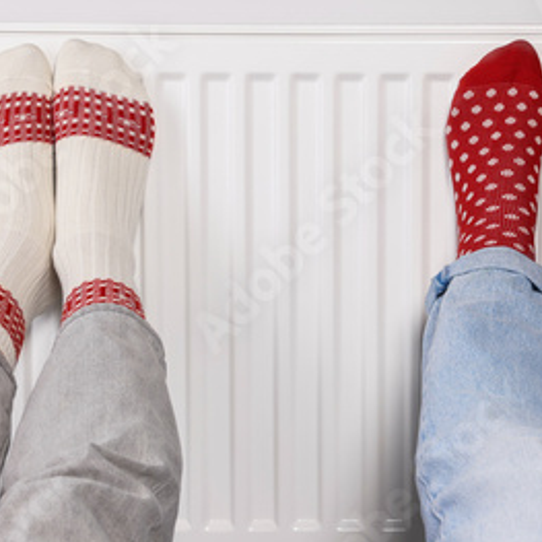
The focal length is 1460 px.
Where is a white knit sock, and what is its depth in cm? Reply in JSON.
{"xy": [5, 198], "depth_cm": 141.0}
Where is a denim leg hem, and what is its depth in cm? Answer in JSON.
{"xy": [491, 264], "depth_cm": 136.1}
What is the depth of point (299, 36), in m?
1.397
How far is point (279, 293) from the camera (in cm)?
141.9
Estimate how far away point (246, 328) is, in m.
1.420
